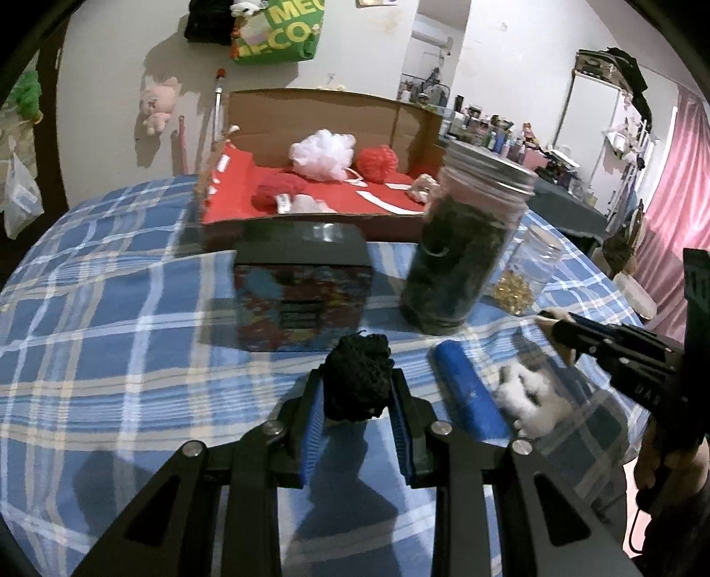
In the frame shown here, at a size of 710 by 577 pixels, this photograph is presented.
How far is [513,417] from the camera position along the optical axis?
5.75 inches

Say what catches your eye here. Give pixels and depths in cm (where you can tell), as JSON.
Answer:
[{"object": "tall jar", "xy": [466, 249], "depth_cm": 14.6}, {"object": "black mesh pouf", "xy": [357, 382]}]

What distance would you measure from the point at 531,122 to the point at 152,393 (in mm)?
2142

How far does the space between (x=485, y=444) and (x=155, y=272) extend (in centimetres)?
24.3

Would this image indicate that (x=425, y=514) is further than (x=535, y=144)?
No

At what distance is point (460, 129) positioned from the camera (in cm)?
104.1

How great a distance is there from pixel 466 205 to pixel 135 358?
218 millimetres

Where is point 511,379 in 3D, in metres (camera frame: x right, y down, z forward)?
(0.107, 0.049, 0.160)

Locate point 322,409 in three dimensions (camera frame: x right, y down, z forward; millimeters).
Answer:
(-14, 41, 105)

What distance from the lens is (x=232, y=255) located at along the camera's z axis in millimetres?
200

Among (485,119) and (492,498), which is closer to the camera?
(492,498)

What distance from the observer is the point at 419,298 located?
7.19 inches

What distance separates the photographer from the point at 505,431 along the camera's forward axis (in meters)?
0.132

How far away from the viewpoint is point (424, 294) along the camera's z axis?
0.586 ft

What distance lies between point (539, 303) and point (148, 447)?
13.78 inches

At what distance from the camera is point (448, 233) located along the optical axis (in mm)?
147

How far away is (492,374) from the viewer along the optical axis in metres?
0.173

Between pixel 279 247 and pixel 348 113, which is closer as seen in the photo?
pixel 279 247
